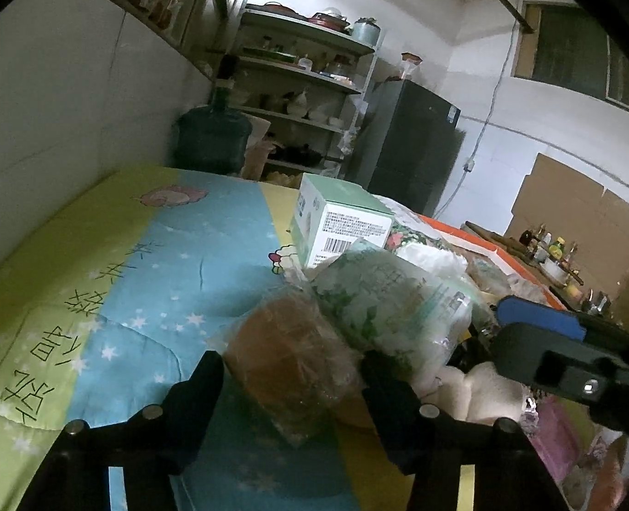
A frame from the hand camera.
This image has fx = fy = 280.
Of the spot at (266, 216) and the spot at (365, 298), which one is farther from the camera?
The spot at (266, 216) is the farther one.

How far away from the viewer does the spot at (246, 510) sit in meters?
Somewhere near 0.07 meters.

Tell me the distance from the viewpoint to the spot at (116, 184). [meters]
Around 0.30 meters.

